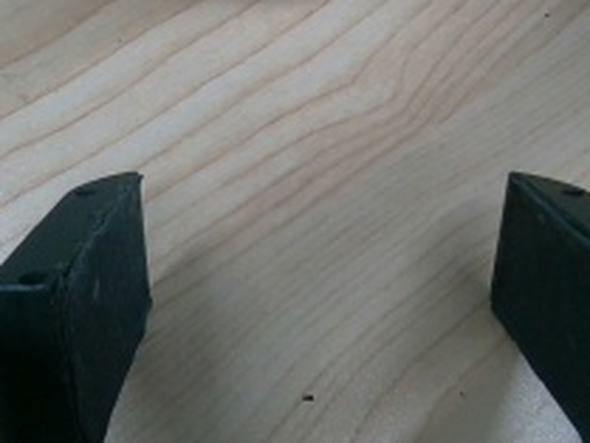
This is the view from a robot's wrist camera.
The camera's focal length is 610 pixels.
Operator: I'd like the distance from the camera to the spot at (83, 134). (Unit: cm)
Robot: 12.1 centimeters
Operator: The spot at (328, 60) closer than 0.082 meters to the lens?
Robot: no
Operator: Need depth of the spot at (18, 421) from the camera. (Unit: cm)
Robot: 6.9 centimeters
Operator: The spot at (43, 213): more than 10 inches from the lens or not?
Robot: no
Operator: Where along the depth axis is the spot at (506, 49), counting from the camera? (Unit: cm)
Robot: 13.5 centimeters
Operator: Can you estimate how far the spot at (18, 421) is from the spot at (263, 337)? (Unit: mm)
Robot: 44 millimeters
